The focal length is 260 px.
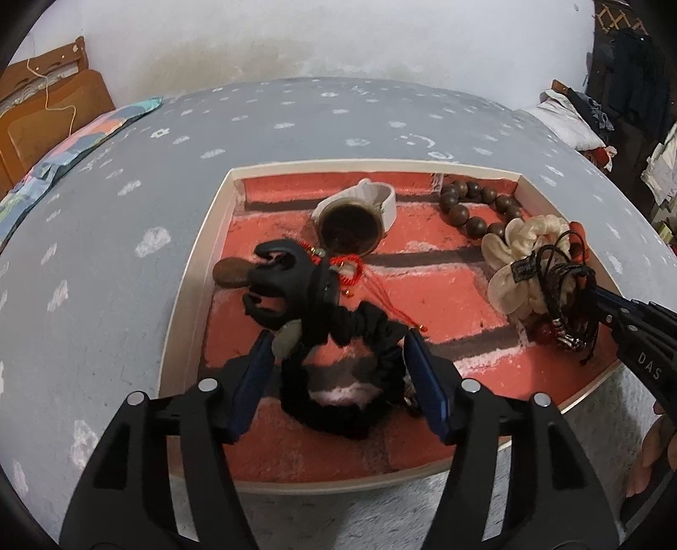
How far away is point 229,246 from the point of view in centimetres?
19.1

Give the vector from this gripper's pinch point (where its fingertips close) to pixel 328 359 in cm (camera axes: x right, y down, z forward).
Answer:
(-0.5, 1.3, 0.4)

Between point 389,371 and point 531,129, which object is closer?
point 389,371

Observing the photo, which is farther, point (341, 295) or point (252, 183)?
point (252, 183)

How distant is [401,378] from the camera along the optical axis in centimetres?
11.5

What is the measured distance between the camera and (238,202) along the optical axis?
0.228 meters

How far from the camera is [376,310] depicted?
0.123 metres

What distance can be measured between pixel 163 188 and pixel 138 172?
0.123m

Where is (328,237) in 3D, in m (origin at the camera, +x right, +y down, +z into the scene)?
(-0.006, -0.021, 0.170)

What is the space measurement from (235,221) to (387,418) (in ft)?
0.622

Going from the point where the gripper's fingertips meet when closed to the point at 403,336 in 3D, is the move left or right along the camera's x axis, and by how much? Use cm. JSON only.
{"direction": "right", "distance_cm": 3.0}

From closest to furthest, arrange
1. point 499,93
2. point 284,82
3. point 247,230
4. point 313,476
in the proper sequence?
point 313,476 → point 247,230 → point 284,82 → point 499,93

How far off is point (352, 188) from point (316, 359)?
5.52 inches

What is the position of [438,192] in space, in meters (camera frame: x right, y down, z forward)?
(0.105, -0.081, 0.253)

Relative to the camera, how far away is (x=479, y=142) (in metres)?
0.413

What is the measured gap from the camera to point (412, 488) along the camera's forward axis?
8.6 cm

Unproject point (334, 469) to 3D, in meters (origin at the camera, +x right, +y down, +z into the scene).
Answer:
(-0.002, 0.090, 0.094)

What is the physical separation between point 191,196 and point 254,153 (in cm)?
12.0

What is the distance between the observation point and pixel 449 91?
0.927 m

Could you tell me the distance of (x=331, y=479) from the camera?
3.53 inches

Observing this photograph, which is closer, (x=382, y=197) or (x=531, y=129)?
(x=382, y=197)

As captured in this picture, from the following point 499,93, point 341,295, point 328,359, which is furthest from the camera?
point 499,93

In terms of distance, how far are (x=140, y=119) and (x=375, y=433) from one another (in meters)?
1.109

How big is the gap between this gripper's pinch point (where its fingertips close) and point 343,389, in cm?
2.7

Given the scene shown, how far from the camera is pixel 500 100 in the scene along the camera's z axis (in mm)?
1034

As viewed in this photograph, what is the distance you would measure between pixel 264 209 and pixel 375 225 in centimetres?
11.0

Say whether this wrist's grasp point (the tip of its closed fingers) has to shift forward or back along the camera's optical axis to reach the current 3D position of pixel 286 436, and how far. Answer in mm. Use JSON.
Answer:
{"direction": "back", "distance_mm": 26}
